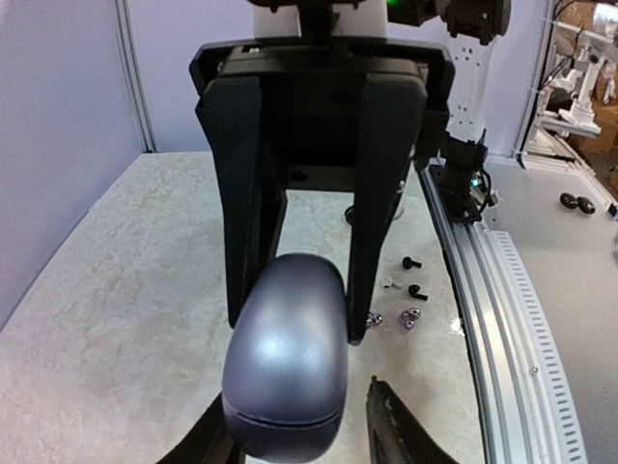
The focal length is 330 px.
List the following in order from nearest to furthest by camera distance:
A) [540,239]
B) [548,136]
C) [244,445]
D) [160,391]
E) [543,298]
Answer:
[244,445], [160,391], [543,298], [540,239], [548,136]

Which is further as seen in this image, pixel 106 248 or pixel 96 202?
pixel 96 202

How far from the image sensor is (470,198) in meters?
0.58

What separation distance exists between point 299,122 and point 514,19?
77.0 cm

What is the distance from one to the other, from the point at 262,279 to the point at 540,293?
510 mm

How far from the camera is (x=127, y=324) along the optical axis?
400mm

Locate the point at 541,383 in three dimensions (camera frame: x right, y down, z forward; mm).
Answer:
(295, 195, 309)

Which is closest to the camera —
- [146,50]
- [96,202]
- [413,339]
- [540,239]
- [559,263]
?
[413,339]

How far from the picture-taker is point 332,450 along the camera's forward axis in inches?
11.11

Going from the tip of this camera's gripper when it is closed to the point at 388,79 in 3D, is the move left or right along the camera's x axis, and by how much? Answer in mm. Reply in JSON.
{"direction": "right", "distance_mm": 24}

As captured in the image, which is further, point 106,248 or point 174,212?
point 174,212

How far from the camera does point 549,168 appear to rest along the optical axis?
0.73 meters

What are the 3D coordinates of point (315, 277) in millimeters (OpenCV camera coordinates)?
(2, 13, 87)

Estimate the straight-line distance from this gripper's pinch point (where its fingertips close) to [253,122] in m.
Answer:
0.09

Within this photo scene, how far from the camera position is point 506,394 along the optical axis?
1.011 ft

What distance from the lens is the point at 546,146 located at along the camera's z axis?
2.761 feet

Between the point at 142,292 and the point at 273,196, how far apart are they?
40.4 cm

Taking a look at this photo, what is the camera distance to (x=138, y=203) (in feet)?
2.06

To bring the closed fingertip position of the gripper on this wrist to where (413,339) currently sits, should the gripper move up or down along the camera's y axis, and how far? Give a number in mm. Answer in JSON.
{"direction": "down", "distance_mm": 87}

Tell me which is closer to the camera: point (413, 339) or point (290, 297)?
point (290, 297)

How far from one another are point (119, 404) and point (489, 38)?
65.8 centimetres

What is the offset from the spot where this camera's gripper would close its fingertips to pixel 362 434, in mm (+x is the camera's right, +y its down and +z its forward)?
(58, 163, 201)

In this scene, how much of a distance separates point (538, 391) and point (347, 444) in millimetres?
246

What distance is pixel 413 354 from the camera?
1.202 feet

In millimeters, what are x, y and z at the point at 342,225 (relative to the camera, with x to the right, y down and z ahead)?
(61, -3, 557)

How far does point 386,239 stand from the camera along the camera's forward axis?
0.53m

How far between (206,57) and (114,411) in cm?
38.9
